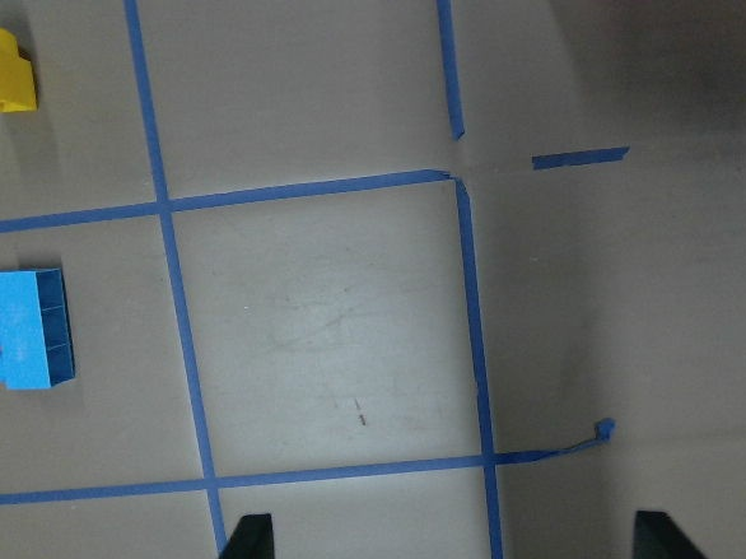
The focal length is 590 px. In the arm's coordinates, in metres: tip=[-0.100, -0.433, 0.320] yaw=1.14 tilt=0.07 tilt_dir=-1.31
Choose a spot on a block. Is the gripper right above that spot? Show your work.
Block: at (35, 331)
Going straight down, the gripper lands at: (448, 317)
Gap right in the image ~ -0.329 m
Gap up in the image ~ -0.005 m
Image right, in the arm's axes = (cos(yaw), sin(yaw)) = (cos(1.14), sin(1.14)) = (0.418, 0.909)
Image up, in the arm's axes = (-sin(yaw), cos(yaw)) = (-0.909, 0.418)
Move = gap right * image right + gap up * image up = -0.329 * (0.418, 0.909) + (-0.005) * (-0.909, 0.418) = (-0.133, -0.301) m
New position = tip + move = (-0.100, -0.433) + (-0.133, -0.301) = (-0.233, -0.734) m
Distance to move = sqrt((-0.133)**2 + (-0.301)**2) = 0.329 m
Lined up (within 0.02 m)? 0.329 >= 0.02, so no
